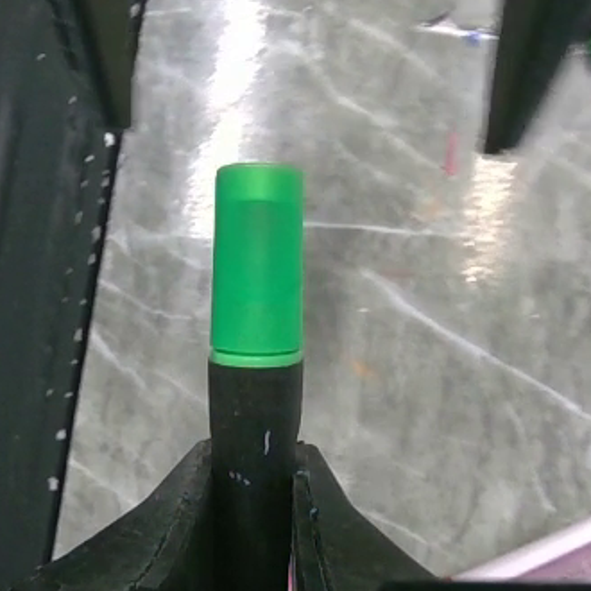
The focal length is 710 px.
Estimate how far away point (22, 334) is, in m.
0.28
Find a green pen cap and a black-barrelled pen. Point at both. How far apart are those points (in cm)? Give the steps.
Green pen cap: pixel (258, 269), depth ≈ 11.3 cm
Black-barrelled pen: pixel (249, 556), depth ≈ 11.8 cm
Gap across the image ≈ 4.7 cm
Depth gap = 11.8 - 11.3 = 0.5 cm
Straight-line distance = √(gap across the image² + depth gap²) = √(4.7² + 0.5²) = 4.7 cm
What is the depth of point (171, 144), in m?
0.28
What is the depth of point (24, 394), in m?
0.29
